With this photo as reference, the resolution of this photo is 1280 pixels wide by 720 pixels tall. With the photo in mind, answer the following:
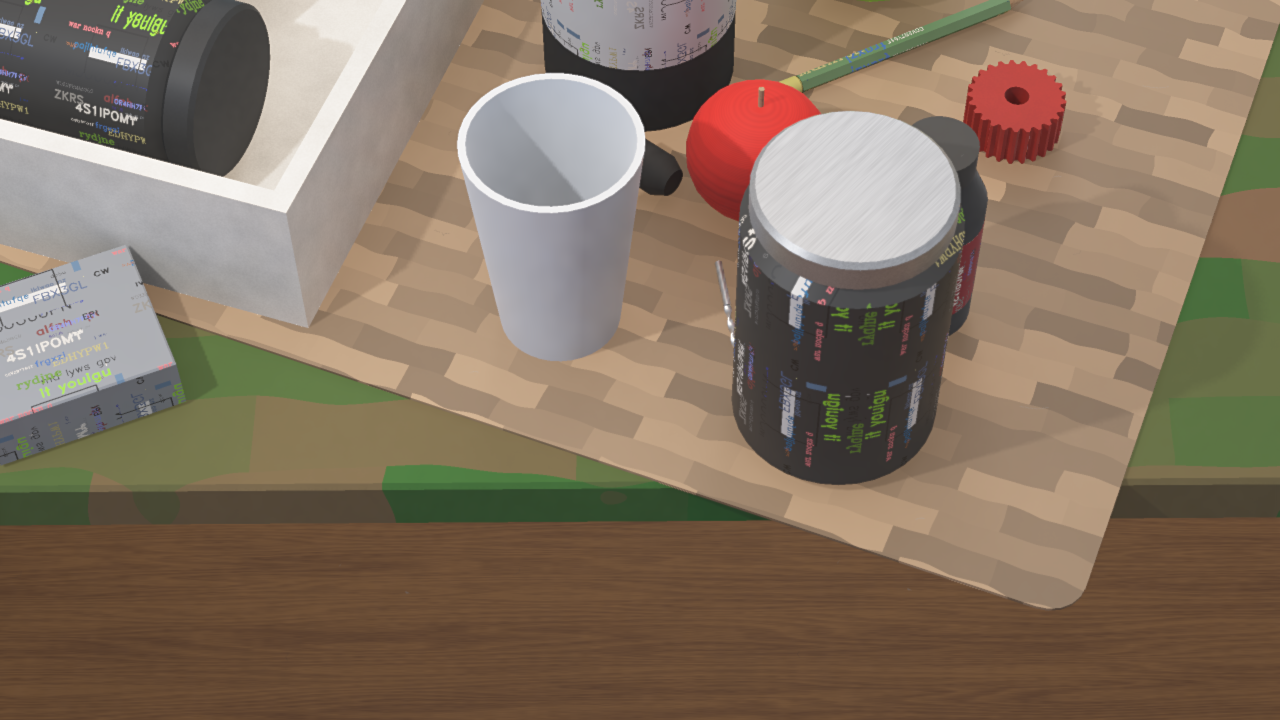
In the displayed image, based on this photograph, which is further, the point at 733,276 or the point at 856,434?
the point at 733,276

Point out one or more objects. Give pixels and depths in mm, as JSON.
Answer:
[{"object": "cup", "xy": [557, 247], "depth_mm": 918}, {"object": "jar", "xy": [138, 75], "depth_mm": 984}]

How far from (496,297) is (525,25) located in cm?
18.6

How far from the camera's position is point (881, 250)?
844mm

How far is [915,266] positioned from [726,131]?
172mm

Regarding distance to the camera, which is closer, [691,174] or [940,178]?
[940,178]

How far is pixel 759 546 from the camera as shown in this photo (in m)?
1.749

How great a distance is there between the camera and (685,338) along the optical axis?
997mm

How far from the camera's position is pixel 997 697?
5.484 feet

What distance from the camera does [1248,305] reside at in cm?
100.8

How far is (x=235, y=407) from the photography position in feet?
3.212

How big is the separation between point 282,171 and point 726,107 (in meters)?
0.204

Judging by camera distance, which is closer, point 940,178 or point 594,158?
point 940,178

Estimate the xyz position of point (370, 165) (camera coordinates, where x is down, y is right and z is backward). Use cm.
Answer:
(-8.4, -11.7, -102.5)

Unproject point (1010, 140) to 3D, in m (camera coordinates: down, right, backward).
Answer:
(-0.097, 0.164, -1.046)

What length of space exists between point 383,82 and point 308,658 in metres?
0.769

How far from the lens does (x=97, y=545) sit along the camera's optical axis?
69.03 inches

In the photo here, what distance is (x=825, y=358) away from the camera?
0.879 meters
